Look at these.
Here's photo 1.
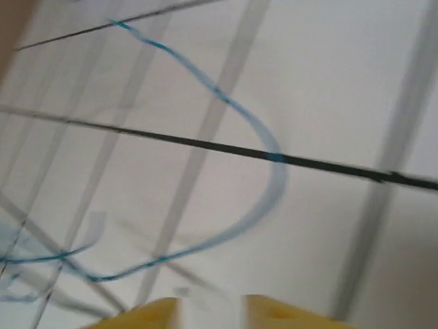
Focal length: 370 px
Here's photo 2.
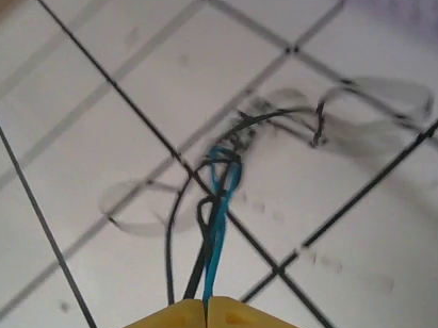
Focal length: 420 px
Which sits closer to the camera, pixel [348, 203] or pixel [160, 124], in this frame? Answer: Pixel [348, 203]
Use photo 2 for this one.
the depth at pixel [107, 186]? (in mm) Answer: 277 mm
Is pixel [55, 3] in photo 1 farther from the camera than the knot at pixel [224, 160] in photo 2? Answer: Yes
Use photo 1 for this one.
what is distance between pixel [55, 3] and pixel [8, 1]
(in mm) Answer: 176 mm
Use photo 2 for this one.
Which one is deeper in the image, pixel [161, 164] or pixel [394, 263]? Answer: Pixel [161, 164]
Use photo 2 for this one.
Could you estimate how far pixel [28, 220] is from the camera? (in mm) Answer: 291 mm
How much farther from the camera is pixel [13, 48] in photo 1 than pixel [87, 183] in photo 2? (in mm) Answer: 351 mm
